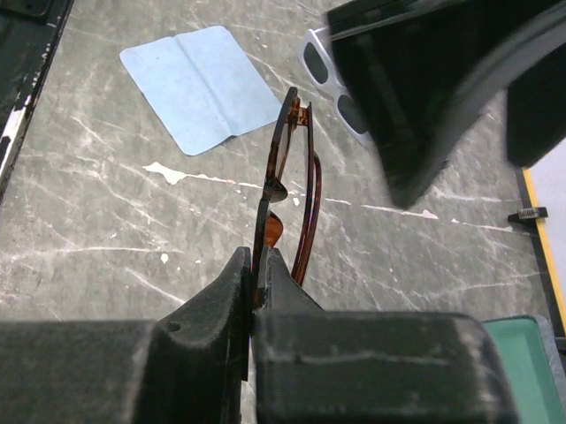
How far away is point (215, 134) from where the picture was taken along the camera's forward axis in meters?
0.39

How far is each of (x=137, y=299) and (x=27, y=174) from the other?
0.14m

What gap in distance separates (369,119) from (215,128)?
0.27 meters

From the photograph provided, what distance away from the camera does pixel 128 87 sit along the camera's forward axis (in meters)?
0.38

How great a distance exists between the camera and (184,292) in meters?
0.33

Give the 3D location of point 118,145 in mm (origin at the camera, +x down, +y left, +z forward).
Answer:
(-63, 154, 355)

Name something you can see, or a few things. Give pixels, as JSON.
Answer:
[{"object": "white sunglasses", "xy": [325, 66]}, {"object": "brown sunglasses", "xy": [273, 162]}]

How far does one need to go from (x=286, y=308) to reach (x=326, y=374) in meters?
0.06

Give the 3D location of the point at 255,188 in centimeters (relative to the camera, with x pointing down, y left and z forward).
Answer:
(-2.4, 2.8, 38.5)

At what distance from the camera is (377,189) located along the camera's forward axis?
1.433 feet

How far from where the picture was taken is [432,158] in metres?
0.14

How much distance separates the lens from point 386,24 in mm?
126

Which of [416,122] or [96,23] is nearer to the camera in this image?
[416,122]

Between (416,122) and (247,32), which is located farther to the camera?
(247,32)

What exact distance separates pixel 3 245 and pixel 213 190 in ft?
0.58

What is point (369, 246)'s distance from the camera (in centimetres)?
40.4

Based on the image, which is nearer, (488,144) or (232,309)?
(232,309)

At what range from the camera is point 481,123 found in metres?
0.54
